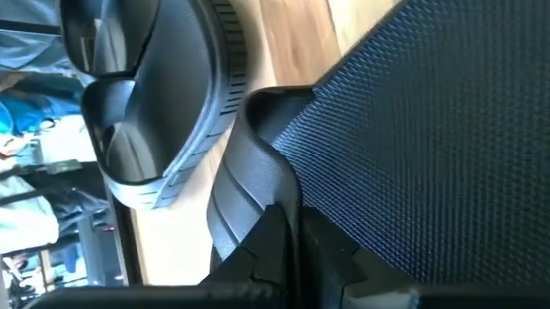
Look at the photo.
Pixel (179, 229) vs pixel (493, 221): is the first one farther from the camera? (yes/no)
yes
Which object, pixel (505, 136) or pixel (299, 13), has more distance to the camera? Use a full sentence.
Measured from the camera, the farther of pixel (505, 136) and pixel (299, 13) is pixel (299, 13).
If I'm looking through this camera, how far away is pixel (510, 102)? Use a full sentence.
Seen from the camera, pixel (510, 102) lies at a depth of 3.6 in.
Estimate depth: pixel (350, 265). Use a full sentence.
Seen from the camera, pixel (350, 265) lies at a depth of 2.6 in.
Work out how far pixel (269, 226) is from the camera's viewpoint. Use a full sentence.
Measured from the camera, pixel (269, 226) is 3.4 in away.
how far is pixel (299, 13) from pixel (505, 136) in real life
Use a full sentence.
The estimated distance from pixel (299, 13) to pixel (505, 136) is 4.0 in.
